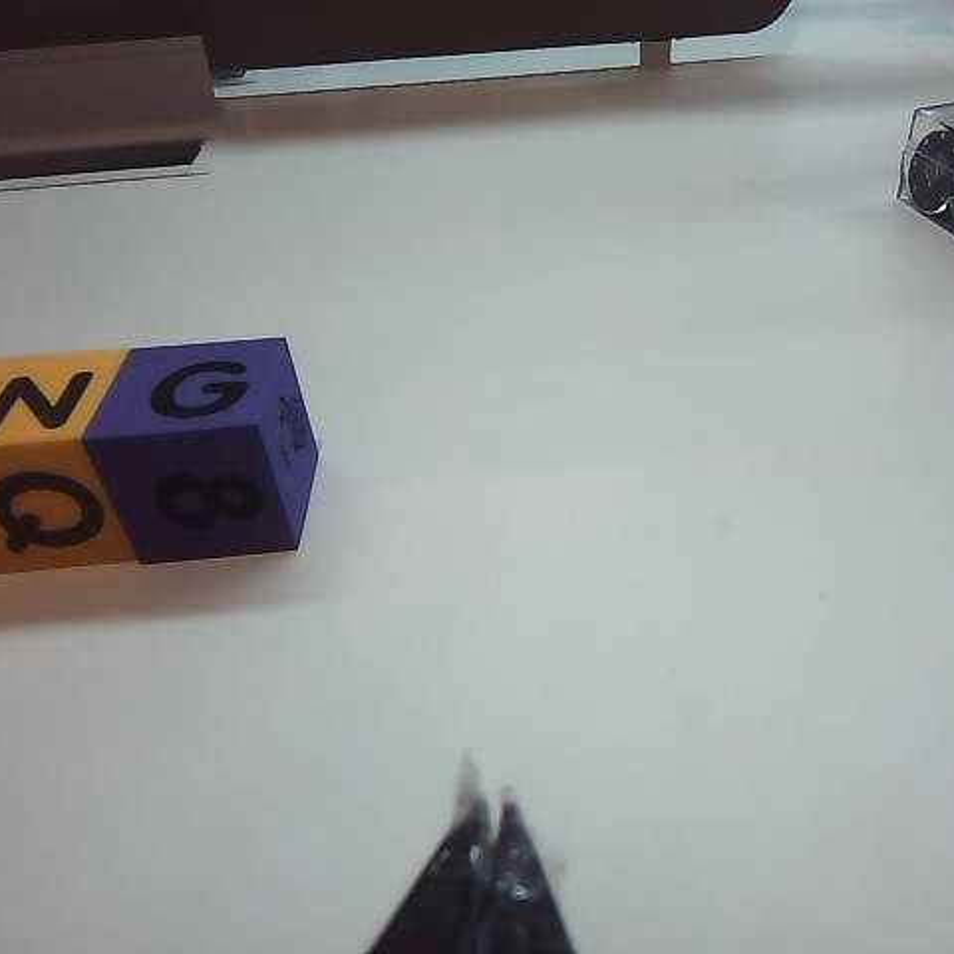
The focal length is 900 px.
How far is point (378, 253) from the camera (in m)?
0.465
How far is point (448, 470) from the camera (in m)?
0.324
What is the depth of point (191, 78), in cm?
62.1
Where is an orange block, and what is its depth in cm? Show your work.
Position in the image: (28, 454)
Edges: (25, 359), (33, 570)
Apparent size = √((33 − 25)² + (570 − 359)²) = 211 px
Actual size ≈ 6.8 cm
Distance = focal length × actual size ÷ apparent size = 900 × 6.8 ÷ 211 = 29.0 cm
